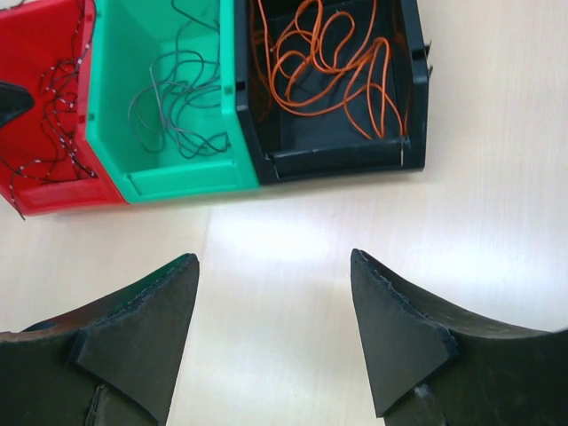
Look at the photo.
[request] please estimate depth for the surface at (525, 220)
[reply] 24.5 cm
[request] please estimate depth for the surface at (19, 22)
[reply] 31.5 cm
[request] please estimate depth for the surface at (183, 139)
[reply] 32.4 cm
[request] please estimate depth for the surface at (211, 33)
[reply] 33.3 cm
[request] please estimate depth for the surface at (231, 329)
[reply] 28.6 cm
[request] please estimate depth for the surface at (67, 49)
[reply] 34.1 cm
